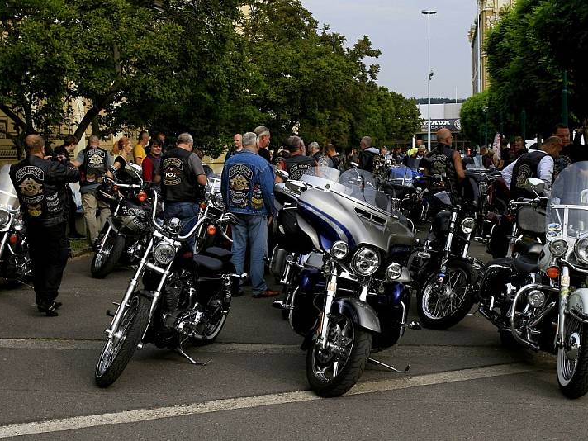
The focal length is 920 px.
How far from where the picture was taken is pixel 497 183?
38.3 ft

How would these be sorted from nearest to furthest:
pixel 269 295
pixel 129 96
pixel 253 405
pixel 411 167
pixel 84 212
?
pixel 253 405, pixel 269 295, pixel 84 212, pixel 129 96, pixel 411 167

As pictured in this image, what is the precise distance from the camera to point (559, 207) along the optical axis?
6.38m

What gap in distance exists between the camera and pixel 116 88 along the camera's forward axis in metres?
17.5

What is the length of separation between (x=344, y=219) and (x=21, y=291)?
17.4 ft

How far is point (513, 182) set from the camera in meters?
9.86

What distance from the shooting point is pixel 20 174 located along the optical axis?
833 centimetres

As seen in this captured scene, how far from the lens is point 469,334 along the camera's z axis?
7961 millimetres

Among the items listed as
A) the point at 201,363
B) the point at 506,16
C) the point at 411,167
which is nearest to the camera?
the point at 201,363

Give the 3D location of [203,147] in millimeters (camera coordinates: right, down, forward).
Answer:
(-2226, -1799, 22544)

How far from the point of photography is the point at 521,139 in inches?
780

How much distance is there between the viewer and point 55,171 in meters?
8.35

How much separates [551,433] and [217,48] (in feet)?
51.3

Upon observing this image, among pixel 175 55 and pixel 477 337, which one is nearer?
pixel 477 337

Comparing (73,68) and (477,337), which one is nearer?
(477,337)

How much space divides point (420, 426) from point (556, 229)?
1.91 m

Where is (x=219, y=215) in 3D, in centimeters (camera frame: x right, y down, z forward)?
(-93, -7, 1140)

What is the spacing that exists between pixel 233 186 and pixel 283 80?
964 inches

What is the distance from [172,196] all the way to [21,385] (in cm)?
438

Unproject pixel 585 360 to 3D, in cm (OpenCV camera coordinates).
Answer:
(178, 86, 560)

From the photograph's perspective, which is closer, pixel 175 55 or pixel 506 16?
pixel 175 55

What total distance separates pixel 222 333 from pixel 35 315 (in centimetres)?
201

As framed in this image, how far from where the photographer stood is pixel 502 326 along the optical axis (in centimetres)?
691
